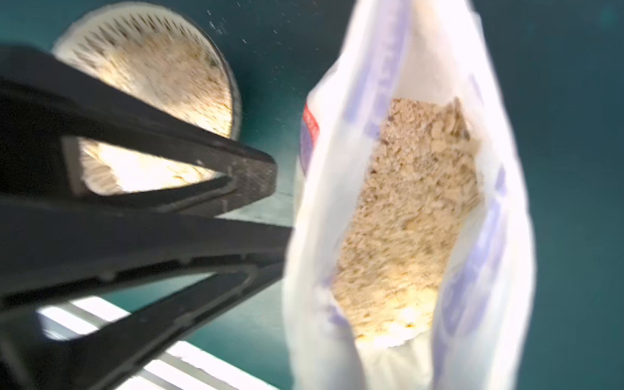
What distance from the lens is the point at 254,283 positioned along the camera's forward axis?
12.2cm

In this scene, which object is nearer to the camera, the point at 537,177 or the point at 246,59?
the point at 537,177

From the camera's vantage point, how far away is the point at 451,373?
81mm

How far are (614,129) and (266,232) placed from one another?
0.257 m

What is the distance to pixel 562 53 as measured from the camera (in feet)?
0.712

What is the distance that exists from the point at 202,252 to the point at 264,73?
189 millimetres

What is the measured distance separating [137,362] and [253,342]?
0.608 feet

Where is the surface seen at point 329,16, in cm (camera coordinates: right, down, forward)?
(1.4, -12.1, 24.9)

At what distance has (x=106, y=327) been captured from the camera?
11.4cm

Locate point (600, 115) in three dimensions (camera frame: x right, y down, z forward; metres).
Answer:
(0.207, -0.052, 0.217)

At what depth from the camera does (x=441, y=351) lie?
84 millimetres

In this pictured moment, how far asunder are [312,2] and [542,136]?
190mm

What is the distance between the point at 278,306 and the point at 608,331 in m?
0.243

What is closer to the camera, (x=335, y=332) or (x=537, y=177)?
(x=335, y=332)

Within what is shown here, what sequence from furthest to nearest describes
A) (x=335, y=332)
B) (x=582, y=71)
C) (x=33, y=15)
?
1. (x=33, y=15)
2. (x=582, y=71)
3. (x=335, y=332)

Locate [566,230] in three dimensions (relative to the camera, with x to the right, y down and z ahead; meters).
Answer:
(0.185, 0.025, 0.232)

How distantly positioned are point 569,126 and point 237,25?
0.251 meters

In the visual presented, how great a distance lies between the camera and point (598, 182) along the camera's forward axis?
0.730 feet

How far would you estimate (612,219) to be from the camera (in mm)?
224

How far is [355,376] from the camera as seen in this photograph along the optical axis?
7.9cm

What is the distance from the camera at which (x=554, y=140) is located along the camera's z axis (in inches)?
8.89

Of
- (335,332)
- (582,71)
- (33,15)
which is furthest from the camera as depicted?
(33,15)
